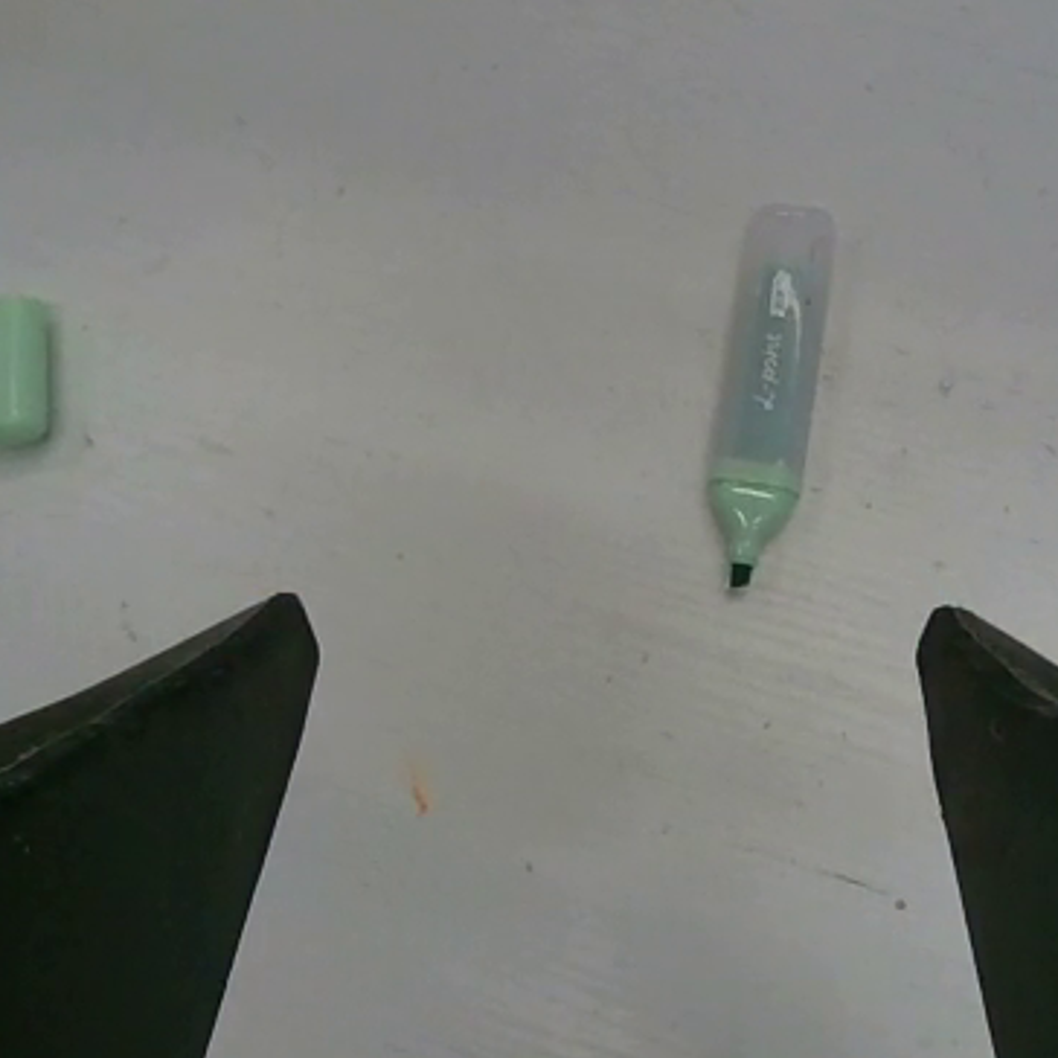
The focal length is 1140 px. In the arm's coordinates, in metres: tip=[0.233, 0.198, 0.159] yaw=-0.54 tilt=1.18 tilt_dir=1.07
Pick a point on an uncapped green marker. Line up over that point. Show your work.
Uncapped green marker: at (768, 376)
Spot straight below the gripper: (688, 735)
Error right in the image ≈ 0.021 m
Error up in the image ≈ 0.089 m
Image right, in the arm's axes = (cos(yaw), sin(yaw)) = (cos(-0.54), sin(-0.54)) = (0.858, -0.514)
Image up, in the arm's axes = (-sin(yaw), cos(yaw)) = (0.514, 0.858)
Move = error right · image right + error up · image up = 0.021 · (0.858, -0.514) + 0.089 · (0.514, 0.858) = (0.064, 0.066) m
Goal = tip + move = (0.233, 0.198) + (0.064, 0.066) = (0.297, 0.264) m
Distance to move = √(0.064² + 0.066²) = 0.092 m
Lined up before moving (within 0.02 m)? 0.092 ≥ 0.02, so no
